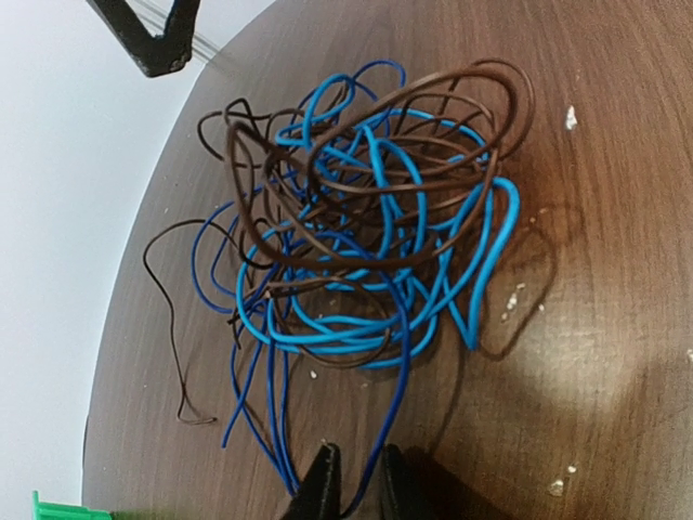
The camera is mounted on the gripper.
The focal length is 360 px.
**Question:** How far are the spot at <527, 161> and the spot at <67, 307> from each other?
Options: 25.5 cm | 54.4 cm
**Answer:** 54.4 cm

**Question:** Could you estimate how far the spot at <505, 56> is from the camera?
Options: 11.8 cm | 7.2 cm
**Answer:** 11.8 cm

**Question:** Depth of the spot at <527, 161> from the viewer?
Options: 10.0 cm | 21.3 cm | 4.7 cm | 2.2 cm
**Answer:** 10.0 cm

